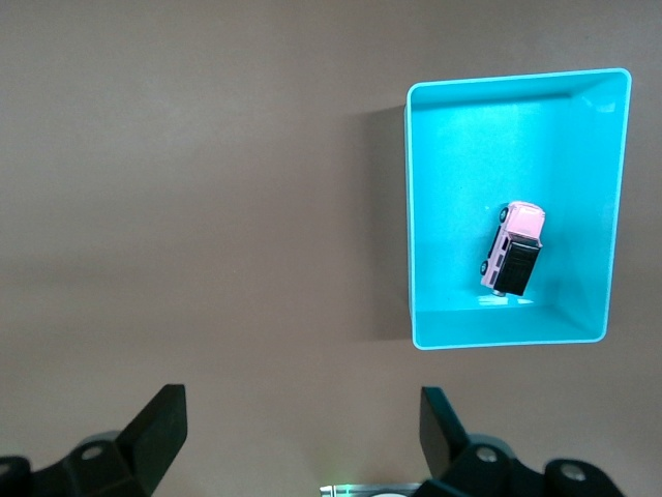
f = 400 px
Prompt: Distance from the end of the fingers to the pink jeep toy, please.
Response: about 0.403 meters

